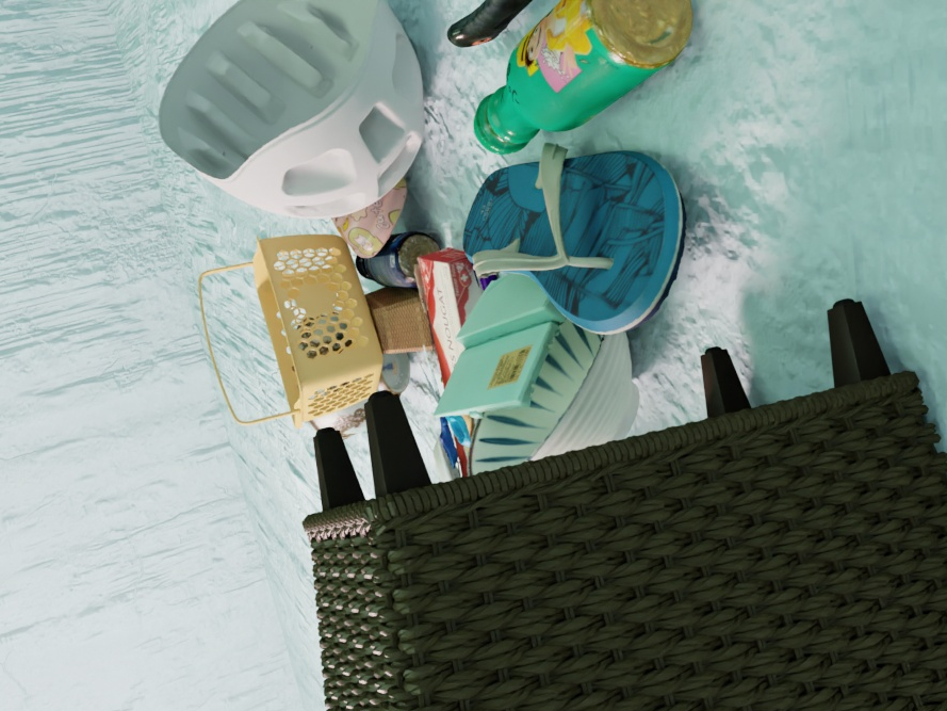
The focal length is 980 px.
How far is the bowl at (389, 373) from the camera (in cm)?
116.3
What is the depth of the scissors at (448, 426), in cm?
98.5
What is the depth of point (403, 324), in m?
1.03
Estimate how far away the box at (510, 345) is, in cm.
77.8
